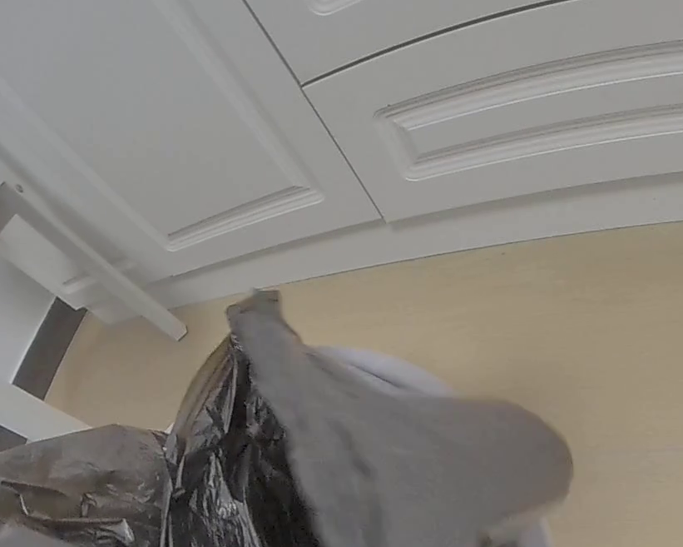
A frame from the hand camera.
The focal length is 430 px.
Q: Estimate the camera's range to the point at (x=650, y=520).
A: 23.7 centimetres
Q: Distance of the point at (x=612, y=269) from the lens?
A: 39.9 centimetres
Q: Depth ordering question: the point at (x=582, y=423) in front of the point at (x=601, y=14) relative to the camera? True or false?
A: false
Q: dist the point at (x=367, y=36) to the point at (x=601, y=14)?
A: 18.5 centimetres
Q: Let me know the depth of the point at (x=649, y=150).
A: 33.6 centimetres
